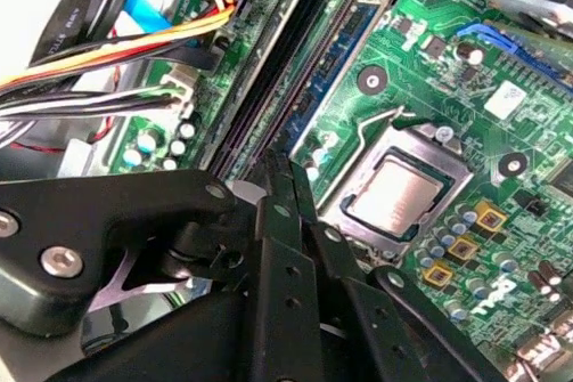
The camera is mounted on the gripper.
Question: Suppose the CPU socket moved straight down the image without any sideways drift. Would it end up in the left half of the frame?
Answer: no

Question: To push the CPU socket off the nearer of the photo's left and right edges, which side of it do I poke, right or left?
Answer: left

